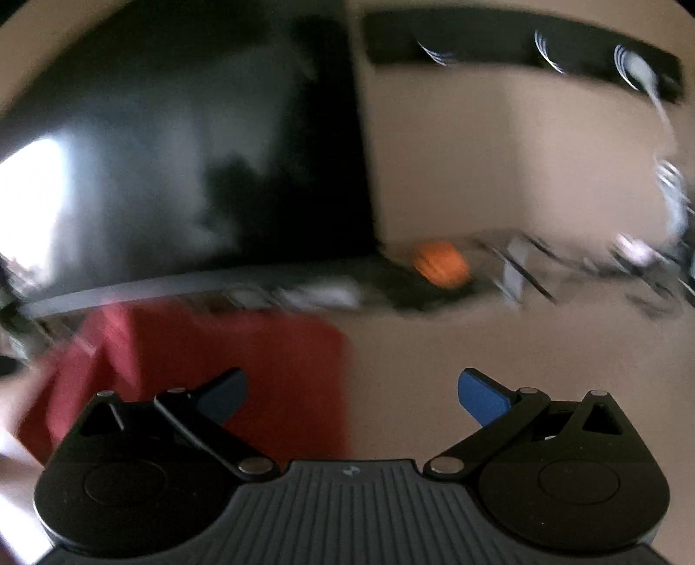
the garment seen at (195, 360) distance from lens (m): 0.203
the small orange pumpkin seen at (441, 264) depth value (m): 0.401
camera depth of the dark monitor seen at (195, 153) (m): 0.284
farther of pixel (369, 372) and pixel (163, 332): pixel (369, 372)
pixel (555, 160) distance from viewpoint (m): 0.341
